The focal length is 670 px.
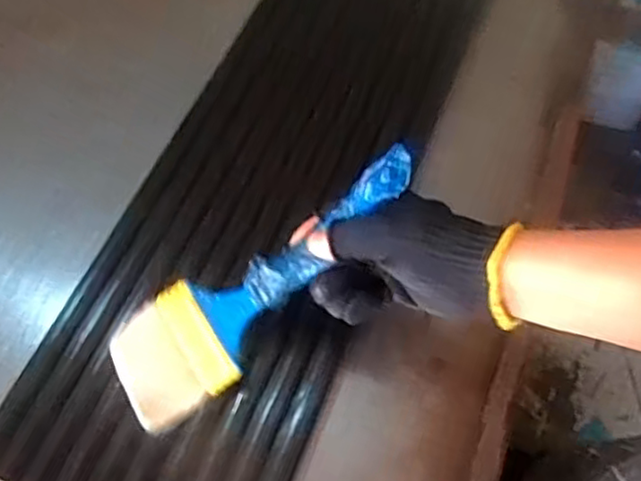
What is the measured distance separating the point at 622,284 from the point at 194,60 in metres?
0.448

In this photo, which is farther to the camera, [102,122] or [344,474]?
[102,122]

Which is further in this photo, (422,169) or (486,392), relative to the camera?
(422,169)

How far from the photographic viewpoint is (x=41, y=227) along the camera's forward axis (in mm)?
568

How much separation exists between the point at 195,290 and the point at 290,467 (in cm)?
13.9

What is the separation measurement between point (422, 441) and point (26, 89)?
0.471 meters

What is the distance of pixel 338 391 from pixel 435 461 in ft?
0.272

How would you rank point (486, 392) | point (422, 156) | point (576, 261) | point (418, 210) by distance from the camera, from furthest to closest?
point (422, 156)
point (486, 392)
point (418, 210)
point (576, 261)

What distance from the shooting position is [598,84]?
4.670 ft

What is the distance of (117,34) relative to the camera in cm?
66.2

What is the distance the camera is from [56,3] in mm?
673

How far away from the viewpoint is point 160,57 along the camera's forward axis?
25.69 inches

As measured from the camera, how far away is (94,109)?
621 millimetres

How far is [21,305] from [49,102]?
0.197m

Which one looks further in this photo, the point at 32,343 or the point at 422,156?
the point at 422,156

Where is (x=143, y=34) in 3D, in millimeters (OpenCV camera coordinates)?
(-175, -204, 662)

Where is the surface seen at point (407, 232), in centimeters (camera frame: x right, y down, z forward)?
(5.4, -0.5, 42.1)

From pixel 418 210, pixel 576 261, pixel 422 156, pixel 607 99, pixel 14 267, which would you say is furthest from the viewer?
pixel 607 99

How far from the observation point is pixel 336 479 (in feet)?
1.527

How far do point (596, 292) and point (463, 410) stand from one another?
0.152 metres

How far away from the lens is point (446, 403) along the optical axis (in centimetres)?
49.2

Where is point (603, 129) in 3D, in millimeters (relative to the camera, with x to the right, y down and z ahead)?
(629, -246, 1509)

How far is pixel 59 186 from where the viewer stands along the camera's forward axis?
0.586 metres
